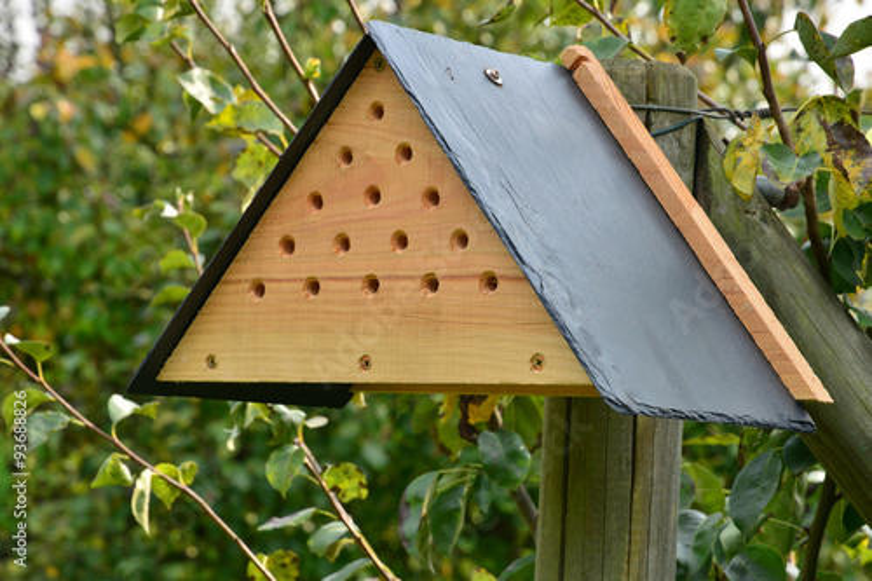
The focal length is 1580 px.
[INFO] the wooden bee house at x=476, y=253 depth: 93.8 centimeters
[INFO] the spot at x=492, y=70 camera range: 101.2 centimeters
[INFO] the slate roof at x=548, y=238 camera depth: 91.0 centimeters
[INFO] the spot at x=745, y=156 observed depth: 99.5 centimeters
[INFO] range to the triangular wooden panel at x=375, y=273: 98.6 centimeters
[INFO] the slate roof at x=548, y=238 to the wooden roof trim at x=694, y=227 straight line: 11.2 centimeters
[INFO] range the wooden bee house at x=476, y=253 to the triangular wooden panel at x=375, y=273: 7.9 centimeters
